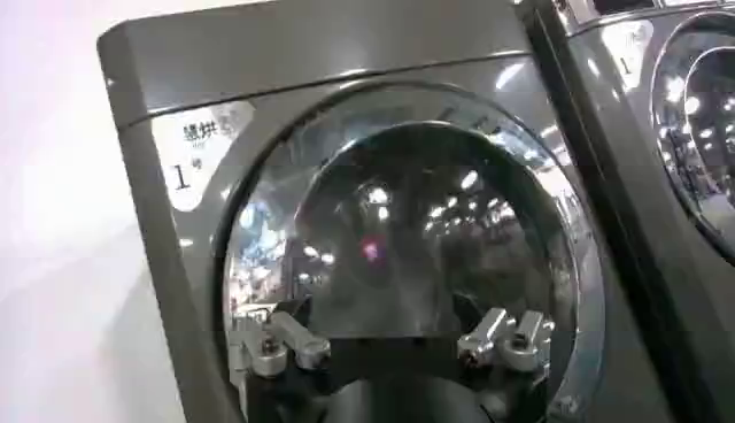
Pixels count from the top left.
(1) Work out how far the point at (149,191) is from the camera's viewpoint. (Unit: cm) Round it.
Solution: 46 centimeters
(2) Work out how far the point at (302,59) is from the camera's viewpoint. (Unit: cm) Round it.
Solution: 52 centimeters
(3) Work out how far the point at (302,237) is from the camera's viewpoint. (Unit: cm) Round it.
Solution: 48 centimeters
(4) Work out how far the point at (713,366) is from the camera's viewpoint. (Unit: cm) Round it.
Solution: 62 centimeters
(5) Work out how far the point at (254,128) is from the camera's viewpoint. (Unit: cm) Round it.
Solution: 49 centimeters
